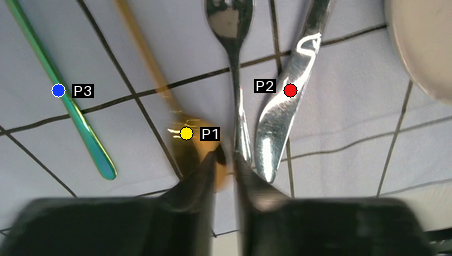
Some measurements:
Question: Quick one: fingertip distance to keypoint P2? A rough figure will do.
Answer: The Euclidean distance from the gripper fingertips to keypoint P2 is 6 centimetres.

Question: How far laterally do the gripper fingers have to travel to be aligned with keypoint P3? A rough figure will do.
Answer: The sideways correction needed to align the end effector with keypoint P3 is 9 centimetres left.

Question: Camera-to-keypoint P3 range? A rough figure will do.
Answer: The depth of keypoint P3 is 12 centimetres.

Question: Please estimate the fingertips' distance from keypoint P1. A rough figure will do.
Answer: The Euclidean distance from the gripper fingertips to keypoint P1 is 3 centimetres.

